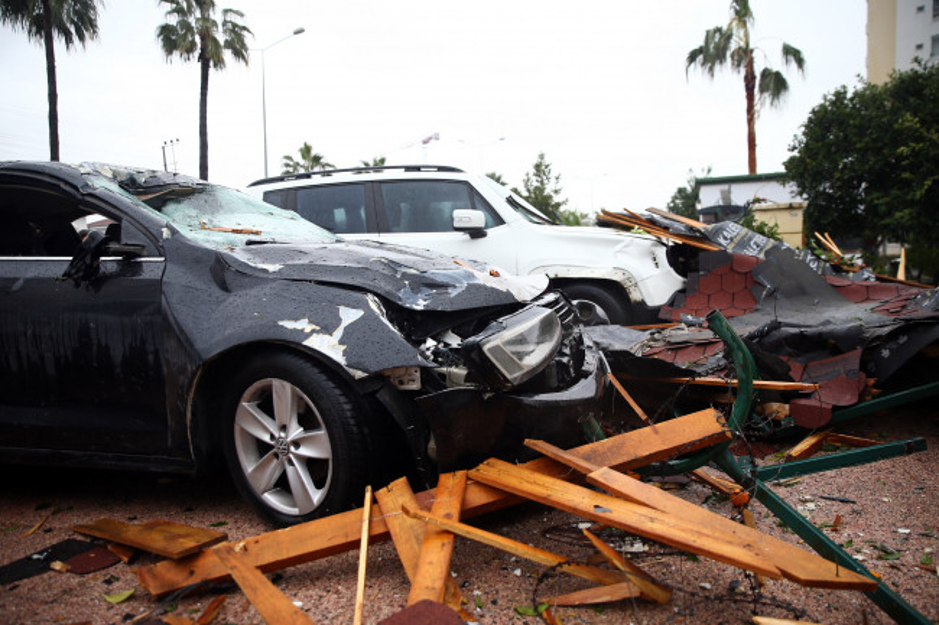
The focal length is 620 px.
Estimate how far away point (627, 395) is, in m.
3.167
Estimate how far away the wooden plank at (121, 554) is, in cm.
248.2
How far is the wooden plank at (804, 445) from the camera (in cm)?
334.8
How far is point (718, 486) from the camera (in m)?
2.656
